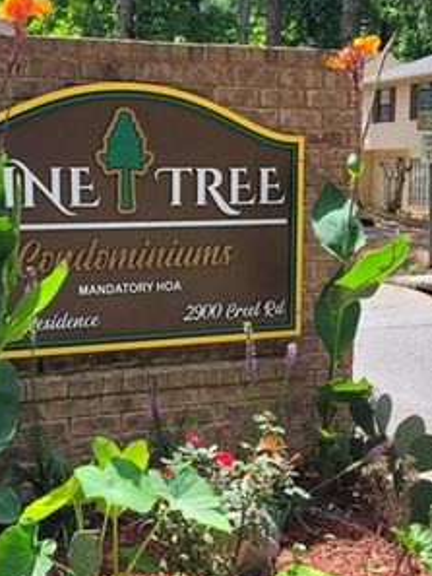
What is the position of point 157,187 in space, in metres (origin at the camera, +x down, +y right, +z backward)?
(-0.41, -0.24, -3.64)

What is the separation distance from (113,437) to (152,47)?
158 cm

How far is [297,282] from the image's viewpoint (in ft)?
13.0

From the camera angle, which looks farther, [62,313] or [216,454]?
[62,313]

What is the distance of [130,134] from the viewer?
355 centimetres

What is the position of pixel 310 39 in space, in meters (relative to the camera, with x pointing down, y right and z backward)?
(-7.95, 3.02, -29.15)

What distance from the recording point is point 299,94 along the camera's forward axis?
3903 millimetres

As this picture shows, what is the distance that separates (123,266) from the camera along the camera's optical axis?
3.62 m

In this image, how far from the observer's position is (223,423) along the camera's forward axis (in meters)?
3.87

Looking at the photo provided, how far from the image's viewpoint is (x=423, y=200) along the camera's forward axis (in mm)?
27431

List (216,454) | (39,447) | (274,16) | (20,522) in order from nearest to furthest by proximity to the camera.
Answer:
(20,522) → (216,454) → (39,447) → (274,16)

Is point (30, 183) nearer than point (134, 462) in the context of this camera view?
No

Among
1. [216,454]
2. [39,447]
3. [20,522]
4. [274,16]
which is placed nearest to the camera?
[20,522]

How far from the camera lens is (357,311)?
3.70 metres

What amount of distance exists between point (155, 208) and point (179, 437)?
941 millimetres

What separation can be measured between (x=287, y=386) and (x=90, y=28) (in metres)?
21.7

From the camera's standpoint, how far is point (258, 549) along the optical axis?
2.86 meters

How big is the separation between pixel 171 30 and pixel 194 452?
70.8 ft

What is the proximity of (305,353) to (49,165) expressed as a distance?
142 cm

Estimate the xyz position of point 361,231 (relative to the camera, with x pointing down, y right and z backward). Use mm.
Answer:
(-224, 576, -3631)

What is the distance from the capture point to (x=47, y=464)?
3336mm

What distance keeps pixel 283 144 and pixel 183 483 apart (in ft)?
6.26

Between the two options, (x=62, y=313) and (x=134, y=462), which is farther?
(x=62, y=313)
